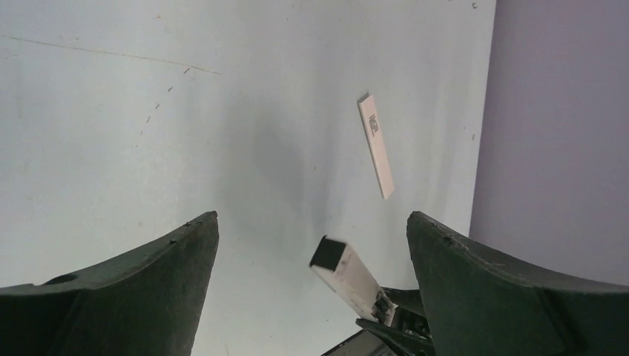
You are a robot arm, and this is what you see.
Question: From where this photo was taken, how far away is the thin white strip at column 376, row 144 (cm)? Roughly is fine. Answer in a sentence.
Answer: The camera sees the thin white strip at column 376, row 144 at a depth of 43 cm.

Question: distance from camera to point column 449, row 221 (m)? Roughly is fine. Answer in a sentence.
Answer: Point column 449, row 221 sits 0.68 m from the camera.

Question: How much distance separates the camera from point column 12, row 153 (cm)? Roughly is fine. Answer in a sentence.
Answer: Point column 12, row 153 appears at a camera distance of 17 cm.

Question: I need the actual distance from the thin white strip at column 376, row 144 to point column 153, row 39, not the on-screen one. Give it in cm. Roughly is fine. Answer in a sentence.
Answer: Taking depth into account, the thin white strip at column 376, row 144 and point column 153, row 39 are 29 cm apart.

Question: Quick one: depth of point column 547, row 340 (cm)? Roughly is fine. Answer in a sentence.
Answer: The estimated depth of point column 547, row 340 from the camera is 6 cm.

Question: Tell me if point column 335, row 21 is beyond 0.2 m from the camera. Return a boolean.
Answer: True

